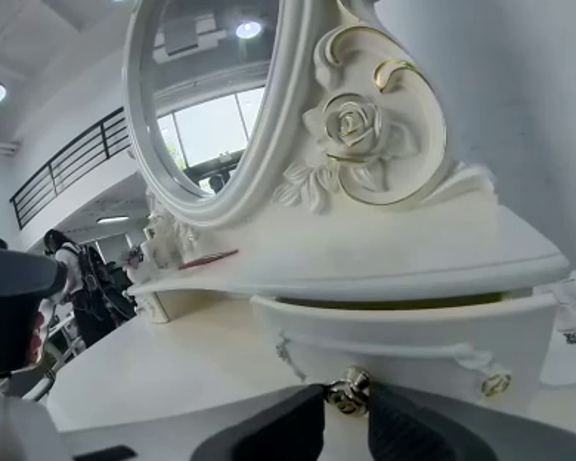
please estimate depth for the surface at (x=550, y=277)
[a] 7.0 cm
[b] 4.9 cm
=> b
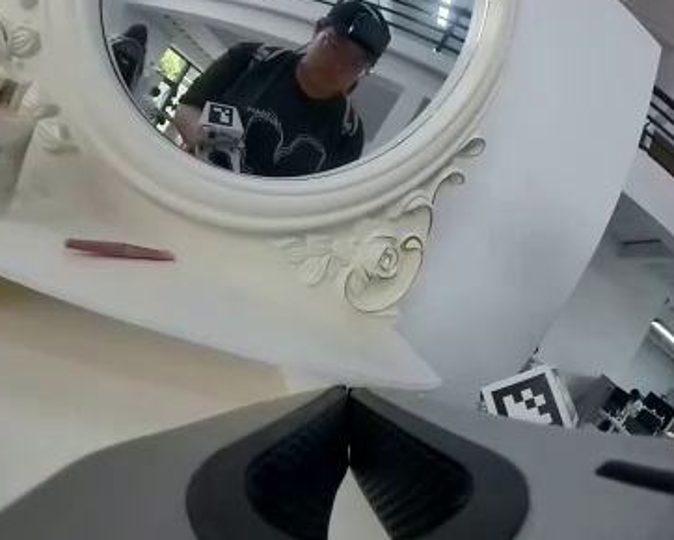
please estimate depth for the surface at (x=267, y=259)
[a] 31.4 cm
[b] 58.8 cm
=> a
